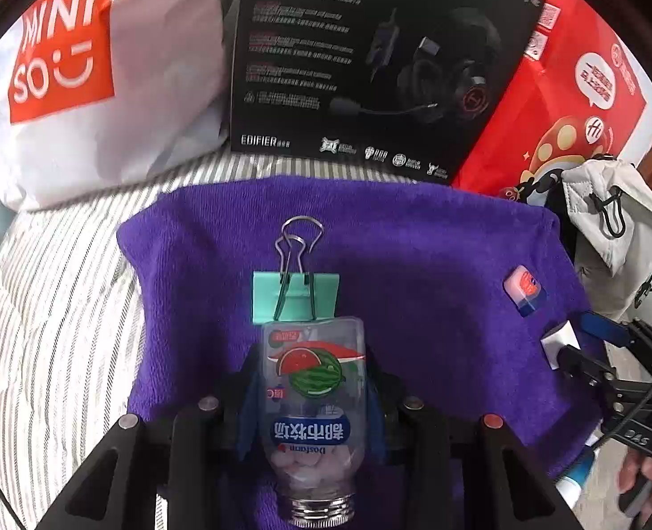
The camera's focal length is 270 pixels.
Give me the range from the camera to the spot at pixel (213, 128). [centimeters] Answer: 18.2 cm.
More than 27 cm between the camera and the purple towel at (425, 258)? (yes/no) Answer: No.
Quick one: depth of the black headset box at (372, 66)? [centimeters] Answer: 15.3 cm.
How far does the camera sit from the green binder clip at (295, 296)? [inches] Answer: 5.0 in.
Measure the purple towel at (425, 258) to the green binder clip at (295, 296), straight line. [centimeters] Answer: 10.0 cm.
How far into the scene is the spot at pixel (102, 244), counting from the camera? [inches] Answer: 5.5 in.
